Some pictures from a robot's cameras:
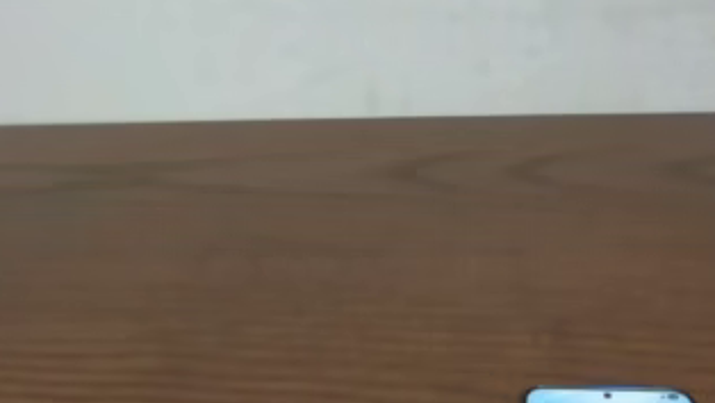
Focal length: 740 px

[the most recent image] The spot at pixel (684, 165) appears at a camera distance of 51 cm.
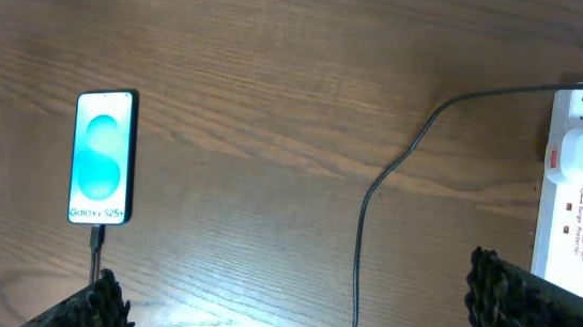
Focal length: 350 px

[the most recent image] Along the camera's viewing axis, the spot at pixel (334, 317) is 36 cm out.
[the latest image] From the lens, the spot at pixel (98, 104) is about 41 cm away.
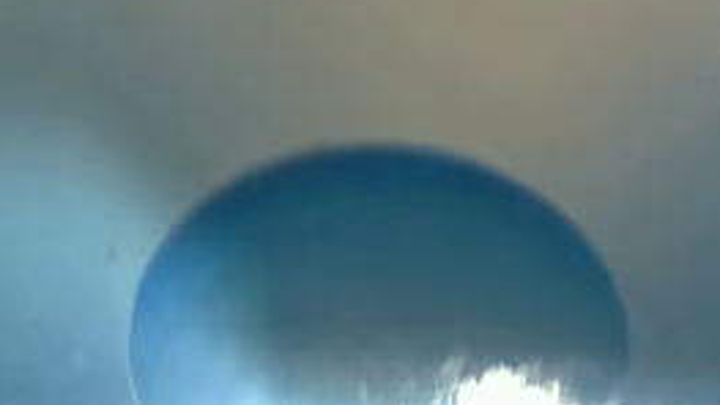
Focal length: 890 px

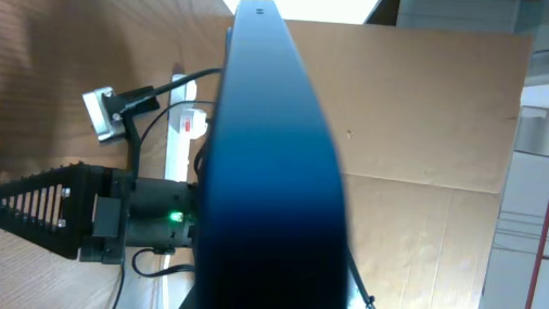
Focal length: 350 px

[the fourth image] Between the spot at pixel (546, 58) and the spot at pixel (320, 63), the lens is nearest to the spot at pixel (320, 63).
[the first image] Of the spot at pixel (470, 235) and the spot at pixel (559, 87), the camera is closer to the spot at pixel (470, 235).
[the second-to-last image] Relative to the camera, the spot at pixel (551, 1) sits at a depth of 7 cm.
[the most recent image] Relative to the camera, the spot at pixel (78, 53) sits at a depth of 34 cm.
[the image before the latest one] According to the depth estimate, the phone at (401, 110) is 7 cm from the camera.
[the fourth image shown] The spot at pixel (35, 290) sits 32 cm from the camera.
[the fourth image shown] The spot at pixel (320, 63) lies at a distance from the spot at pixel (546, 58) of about 287 cm.
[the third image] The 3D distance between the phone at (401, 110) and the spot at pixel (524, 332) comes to 2 cm.
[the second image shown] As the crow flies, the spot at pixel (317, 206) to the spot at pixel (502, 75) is 25 cm.
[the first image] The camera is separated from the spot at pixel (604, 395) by 32 cm.
